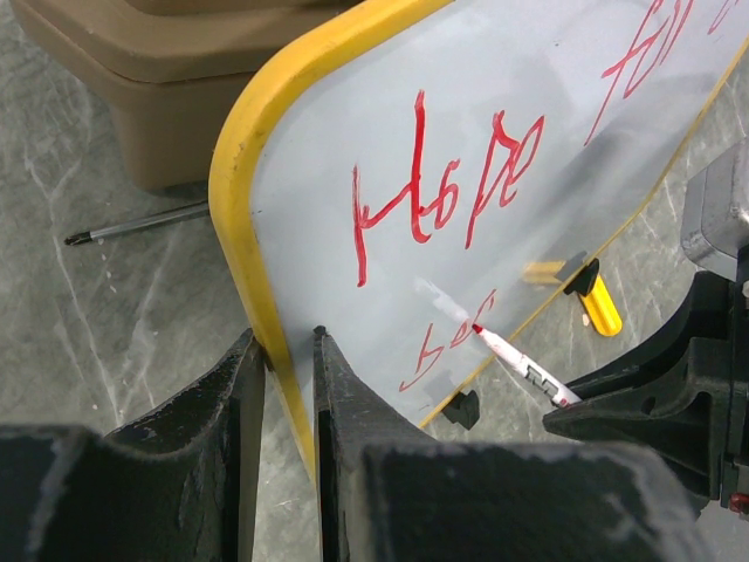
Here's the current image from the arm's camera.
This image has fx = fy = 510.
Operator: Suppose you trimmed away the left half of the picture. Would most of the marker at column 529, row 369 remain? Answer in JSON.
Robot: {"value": "yes"}
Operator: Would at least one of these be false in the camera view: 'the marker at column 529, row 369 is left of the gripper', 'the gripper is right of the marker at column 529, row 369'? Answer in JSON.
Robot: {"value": "yes"}
